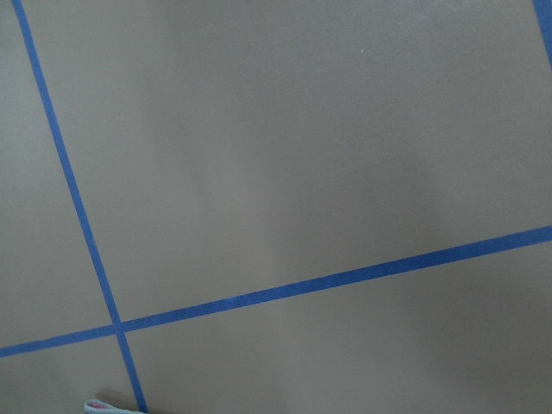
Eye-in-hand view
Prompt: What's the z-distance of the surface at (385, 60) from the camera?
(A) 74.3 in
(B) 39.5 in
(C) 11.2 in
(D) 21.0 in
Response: C

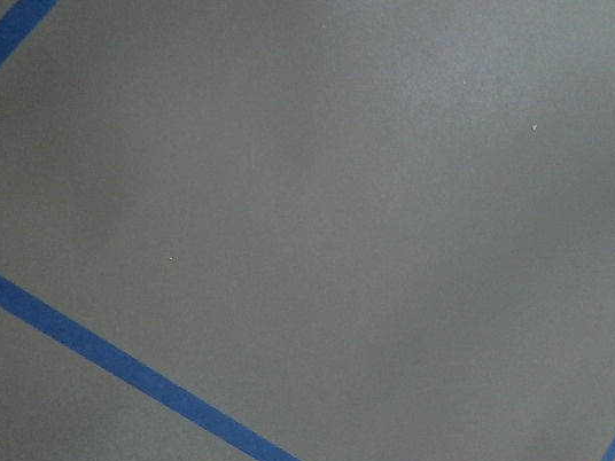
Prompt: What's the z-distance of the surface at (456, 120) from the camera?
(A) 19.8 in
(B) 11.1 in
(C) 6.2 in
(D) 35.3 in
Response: B

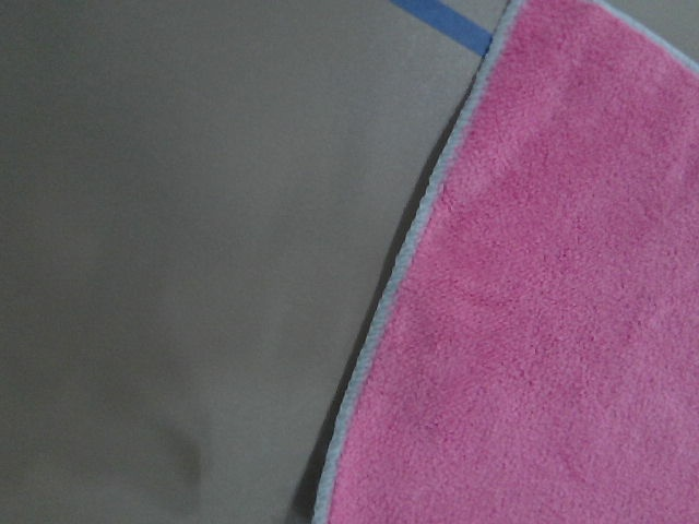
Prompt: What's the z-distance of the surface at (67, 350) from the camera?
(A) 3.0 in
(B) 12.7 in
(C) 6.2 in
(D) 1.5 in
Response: C

